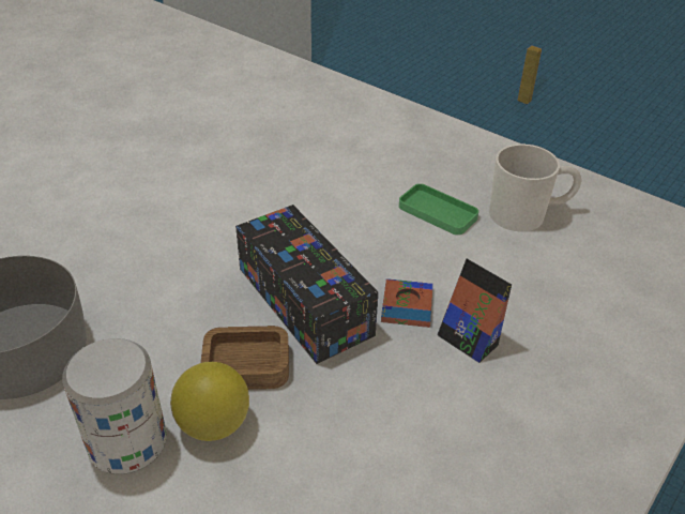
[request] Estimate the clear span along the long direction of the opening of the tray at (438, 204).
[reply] Approx. 9.4 cm
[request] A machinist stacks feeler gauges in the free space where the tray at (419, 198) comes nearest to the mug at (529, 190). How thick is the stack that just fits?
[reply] Approx. 1.7 cm
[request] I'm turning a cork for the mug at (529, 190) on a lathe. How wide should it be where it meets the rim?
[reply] Approx. 7.3 cm
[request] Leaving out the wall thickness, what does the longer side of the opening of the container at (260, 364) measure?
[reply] Approx. 7.2 cm
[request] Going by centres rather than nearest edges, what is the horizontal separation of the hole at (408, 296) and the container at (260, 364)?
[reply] Approx. 20.0 cm
